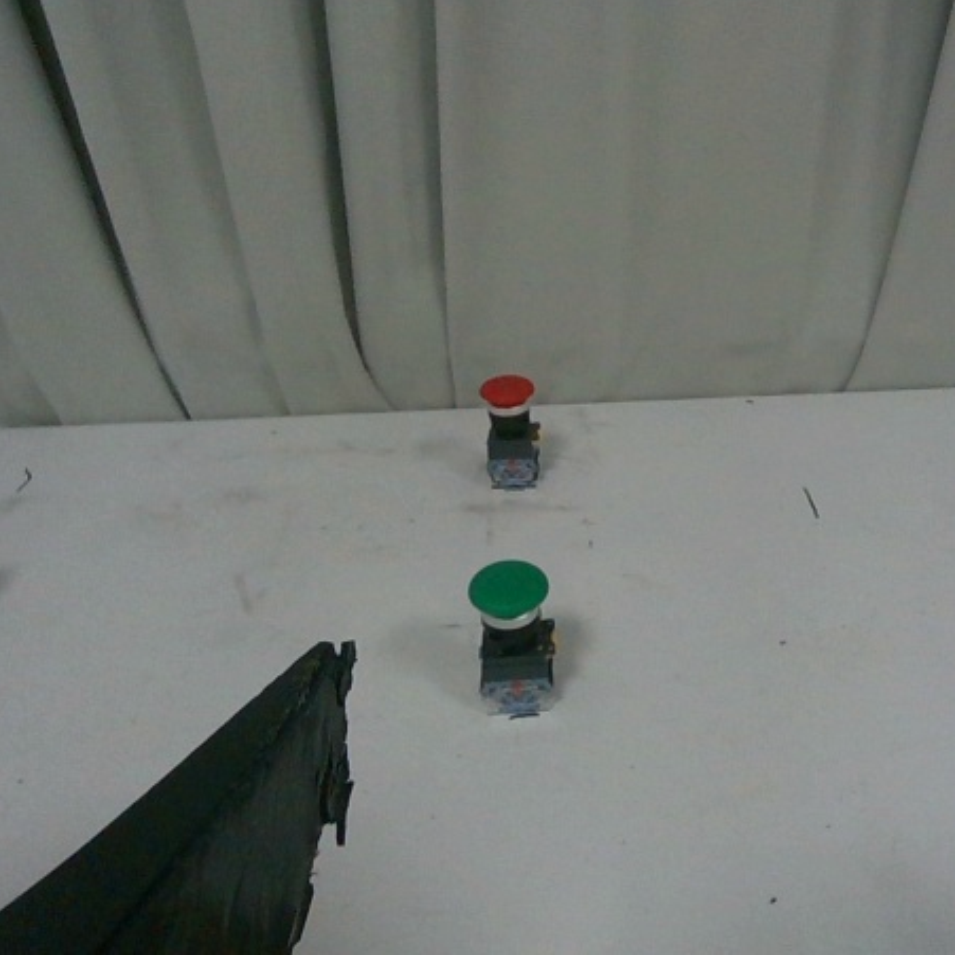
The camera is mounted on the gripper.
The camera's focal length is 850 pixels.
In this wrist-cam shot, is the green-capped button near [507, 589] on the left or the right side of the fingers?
Left.

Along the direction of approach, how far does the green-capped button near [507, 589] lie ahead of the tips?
About 24.4 centimeters.

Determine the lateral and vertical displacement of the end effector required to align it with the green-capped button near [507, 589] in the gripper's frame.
Left 4.9 centimeters, down 18.9 centimeters.

